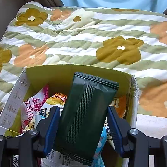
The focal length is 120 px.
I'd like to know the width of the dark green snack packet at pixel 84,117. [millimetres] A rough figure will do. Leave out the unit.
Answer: 45
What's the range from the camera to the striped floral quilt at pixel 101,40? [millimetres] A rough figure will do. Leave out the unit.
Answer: 703
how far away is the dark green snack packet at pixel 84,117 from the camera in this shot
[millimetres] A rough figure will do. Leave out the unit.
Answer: 115
